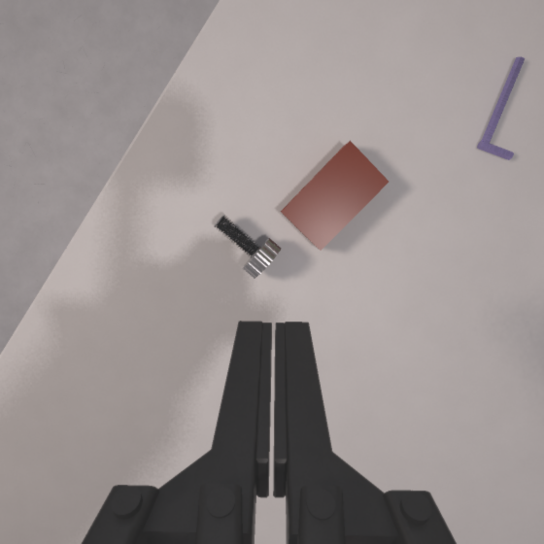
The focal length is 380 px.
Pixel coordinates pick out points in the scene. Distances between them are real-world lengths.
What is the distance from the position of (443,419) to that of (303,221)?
165 millimetres

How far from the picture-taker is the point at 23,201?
1012 millimetres

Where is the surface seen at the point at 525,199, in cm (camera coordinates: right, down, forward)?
(15.4, -4.4, 23.0)

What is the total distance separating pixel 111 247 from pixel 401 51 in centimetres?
20.5

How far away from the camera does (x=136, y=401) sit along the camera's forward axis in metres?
0.249

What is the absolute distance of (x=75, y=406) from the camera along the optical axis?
9.79 inches

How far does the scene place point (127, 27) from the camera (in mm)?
945

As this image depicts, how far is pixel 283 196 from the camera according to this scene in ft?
0.748

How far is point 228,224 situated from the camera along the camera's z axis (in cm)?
21.5

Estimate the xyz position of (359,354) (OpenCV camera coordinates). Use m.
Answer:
(0.057, 0.053, 0.245)

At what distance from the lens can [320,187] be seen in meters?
0.211

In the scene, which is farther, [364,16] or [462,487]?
[462,487]

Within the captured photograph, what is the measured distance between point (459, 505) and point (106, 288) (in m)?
0.281

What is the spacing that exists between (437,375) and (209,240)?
0.563ft

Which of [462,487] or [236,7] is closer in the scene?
[236,7]

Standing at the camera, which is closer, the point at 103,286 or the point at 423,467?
the point at 103,286

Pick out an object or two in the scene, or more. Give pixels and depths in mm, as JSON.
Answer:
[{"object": "hex key", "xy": [498, 113], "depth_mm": 217}, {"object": "block", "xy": [334, 195], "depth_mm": 212}, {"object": "bolt", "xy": [250, 247], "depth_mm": 217}]

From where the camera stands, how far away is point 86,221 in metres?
0.229
